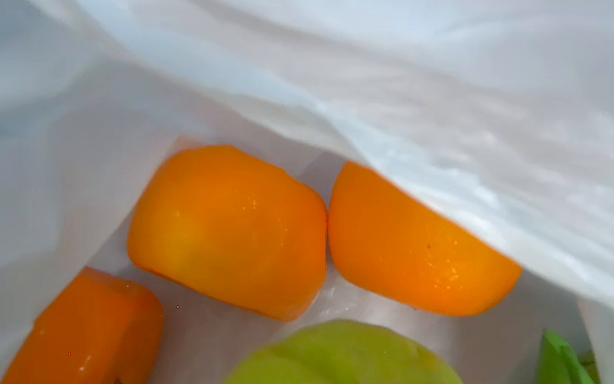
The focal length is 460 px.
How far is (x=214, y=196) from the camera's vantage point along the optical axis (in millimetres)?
155

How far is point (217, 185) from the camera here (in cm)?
15.6

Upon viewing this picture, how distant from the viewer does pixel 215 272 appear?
0.155 metres

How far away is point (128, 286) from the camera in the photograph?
185mm

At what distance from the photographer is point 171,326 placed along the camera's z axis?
20.9 centimetres

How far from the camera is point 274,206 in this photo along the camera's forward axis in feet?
0.514
